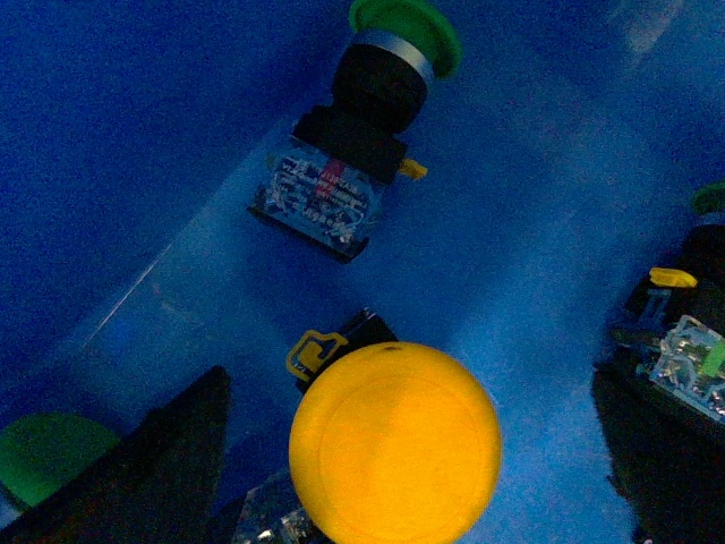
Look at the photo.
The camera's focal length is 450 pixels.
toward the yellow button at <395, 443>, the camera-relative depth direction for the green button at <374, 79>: closer
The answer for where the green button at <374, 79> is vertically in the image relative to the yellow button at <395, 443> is up.
